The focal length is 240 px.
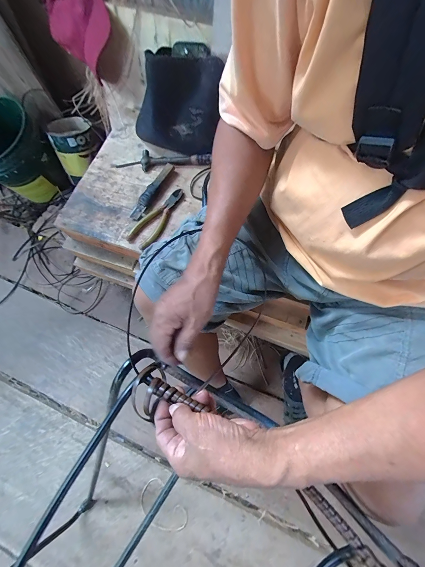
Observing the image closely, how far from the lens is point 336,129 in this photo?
0.741ft

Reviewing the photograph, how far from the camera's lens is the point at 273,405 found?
0.681m

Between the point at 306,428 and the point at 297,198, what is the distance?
249 mm

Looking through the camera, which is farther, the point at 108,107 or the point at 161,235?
the point at 108,107

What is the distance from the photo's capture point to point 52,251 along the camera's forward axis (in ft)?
3.049

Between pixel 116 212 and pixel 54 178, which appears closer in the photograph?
pixel 116 212

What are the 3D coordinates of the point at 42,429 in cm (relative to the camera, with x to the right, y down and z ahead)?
(-48.2, 41.4, 68.3)

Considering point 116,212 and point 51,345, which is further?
point 51,345

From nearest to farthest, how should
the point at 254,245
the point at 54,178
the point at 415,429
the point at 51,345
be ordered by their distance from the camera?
the point at 415,429 < the point at 254,245 < the point at 51,345 < the point at 54,178

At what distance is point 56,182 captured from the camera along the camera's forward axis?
1070 millimetres

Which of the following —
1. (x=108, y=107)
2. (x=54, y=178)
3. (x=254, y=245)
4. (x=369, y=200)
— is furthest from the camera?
(x=54, y=178)

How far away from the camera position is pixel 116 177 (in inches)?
23.42

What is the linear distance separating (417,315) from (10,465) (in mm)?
989

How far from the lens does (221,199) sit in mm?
305

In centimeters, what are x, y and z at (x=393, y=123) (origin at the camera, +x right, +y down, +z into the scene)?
(14.6, -12.9, 19.4)

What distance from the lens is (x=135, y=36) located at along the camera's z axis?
573 mm

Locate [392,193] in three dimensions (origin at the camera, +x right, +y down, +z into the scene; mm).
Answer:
(174, -87, 233)

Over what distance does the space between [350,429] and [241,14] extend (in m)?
0.372

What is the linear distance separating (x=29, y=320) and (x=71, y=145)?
2.140ft

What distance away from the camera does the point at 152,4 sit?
1.894 feet

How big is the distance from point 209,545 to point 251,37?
931 mm

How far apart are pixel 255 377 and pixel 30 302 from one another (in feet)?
2.651

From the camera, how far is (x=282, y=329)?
22.77 inches
